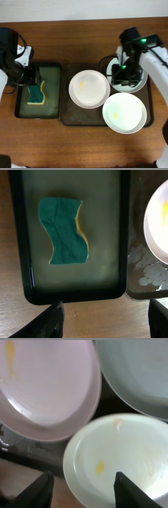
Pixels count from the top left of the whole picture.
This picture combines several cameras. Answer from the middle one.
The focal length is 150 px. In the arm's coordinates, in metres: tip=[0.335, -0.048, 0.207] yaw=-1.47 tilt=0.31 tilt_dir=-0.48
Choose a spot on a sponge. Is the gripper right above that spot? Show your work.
Sponge: at (64, 230)
Going straight down, the gripper lands at: (89, 252)
Error right in the picture ≈ -0.041 m
Error up in the picture ≈ 0.038 m
Picture right, in the arm's axes = (cos(yaw), sin(yaw)) = (cos(-1.47), sin(-1.47)) = (0.101, -0.995)
Picture up, in the arm's axes = (-sin(yaw), cos(yaw)) = (0.995, 0.101)
Move = error right × picture right + error up × picture up = -0.041 × (0.101, -0.995) + 0.038 × (0.995, 0.101) = (0.034, 0.045) m
Goal = tip + move = (0.335, -0.048) + (0.034, 0.045) = (0.369, -0.003) m
Distance to move = √(0.034² + 0.045²) = 0.056 m
Lined up (within 0.02 m)? 0.056 ≥ 0.02, so no
